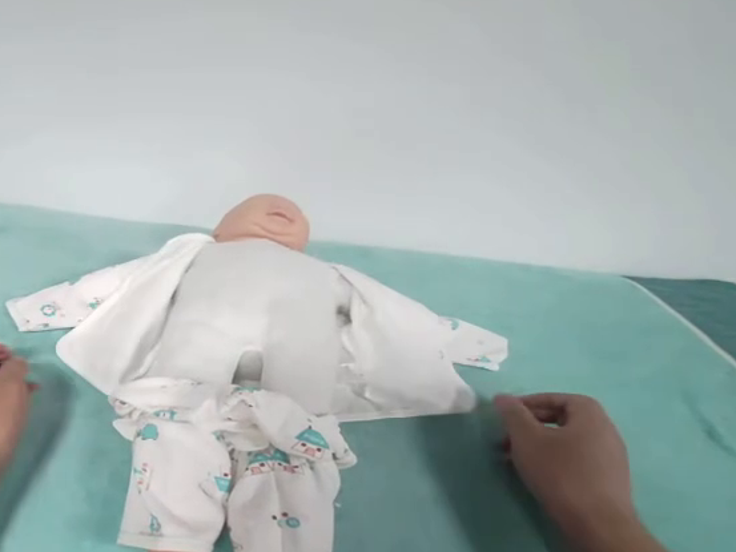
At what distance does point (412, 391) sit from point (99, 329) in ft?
0.963

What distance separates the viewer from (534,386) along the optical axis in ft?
1.657

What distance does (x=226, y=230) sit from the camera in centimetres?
48.6

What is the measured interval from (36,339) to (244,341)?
0.703ft

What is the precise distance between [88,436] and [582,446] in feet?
1.130

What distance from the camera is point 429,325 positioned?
49.1cm

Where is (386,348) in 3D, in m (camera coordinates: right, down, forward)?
(0.018, 0.087, 0.436)

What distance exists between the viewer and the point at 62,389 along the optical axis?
12.09 inches

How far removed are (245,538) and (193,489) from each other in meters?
0.045

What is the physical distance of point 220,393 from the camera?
9.94 inches

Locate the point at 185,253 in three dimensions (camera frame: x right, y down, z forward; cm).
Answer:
(-16.4, -3.6, 40.7)

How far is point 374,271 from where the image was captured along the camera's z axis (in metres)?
0.624

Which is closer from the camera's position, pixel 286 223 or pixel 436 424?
pixel 436 424

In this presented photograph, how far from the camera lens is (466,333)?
0.517m

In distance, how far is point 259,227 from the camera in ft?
1.544

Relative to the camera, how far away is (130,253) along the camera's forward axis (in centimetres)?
52.2

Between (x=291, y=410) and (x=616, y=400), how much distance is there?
375 mm

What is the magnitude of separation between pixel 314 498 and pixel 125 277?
0.308 metres

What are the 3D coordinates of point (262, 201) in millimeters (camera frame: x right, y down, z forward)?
(-107, -108, 490)
